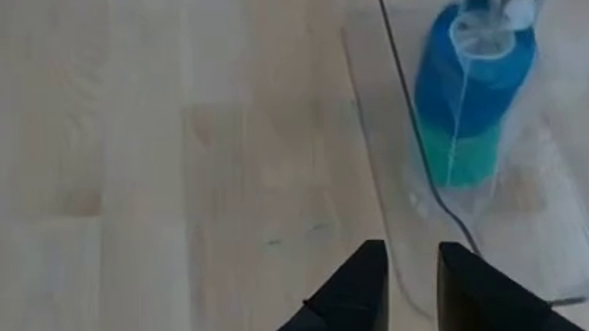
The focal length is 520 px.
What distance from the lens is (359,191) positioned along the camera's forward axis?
0.319 metres

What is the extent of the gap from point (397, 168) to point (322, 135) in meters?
0.053

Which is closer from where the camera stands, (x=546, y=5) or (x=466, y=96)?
(x=466, y=96)

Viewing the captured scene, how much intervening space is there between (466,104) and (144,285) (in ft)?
0.633

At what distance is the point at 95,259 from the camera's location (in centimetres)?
27.9

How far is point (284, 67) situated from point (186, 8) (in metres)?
0.076

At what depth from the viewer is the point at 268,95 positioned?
33.8 centimetres

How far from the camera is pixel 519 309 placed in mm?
70

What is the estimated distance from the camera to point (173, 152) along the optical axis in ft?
1.021

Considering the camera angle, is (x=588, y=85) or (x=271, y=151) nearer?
(x=271, y=151)

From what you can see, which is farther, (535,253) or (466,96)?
(535,253)

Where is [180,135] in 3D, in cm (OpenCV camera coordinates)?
(-6.6, -1.8, 31.6)

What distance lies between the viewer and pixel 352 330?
0.066 metres

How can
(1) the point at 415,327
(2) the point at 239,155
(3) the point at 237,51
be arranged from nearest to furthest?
(1) the point at 415,327 → (2) the point at 239,155 → (3) the point at 237,51

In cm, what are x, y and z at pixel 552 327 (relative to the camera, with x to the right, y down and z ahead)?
(3.4, 2.1, 6.4)

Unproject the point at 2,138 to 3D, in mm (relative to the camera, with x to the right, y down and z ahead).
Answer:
(-155, -14, 299)

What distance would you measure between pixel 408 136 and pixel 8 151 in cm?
23.2

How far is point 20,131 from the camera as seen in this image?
0.302m

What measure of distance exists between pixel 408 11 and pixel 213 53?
0.500 feet

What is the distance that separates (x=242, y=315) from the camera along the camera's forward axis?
0.277m

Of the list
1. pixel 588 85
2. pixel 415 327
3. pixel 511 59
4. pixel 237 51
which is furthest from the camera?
pixel 588 85

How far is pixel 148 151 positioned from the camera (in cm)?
30.9

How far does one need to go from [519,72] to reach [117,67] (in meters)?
0.234
